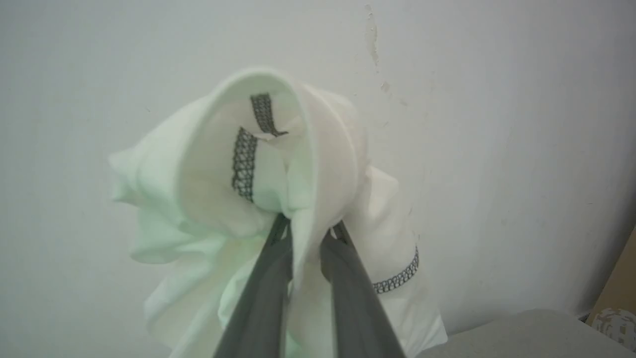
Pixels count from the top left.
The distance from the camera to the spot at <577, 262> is 73.9 cm.
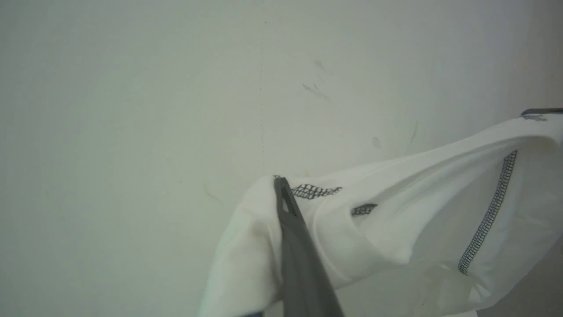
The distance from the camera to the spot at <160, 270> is 22.7 cm.
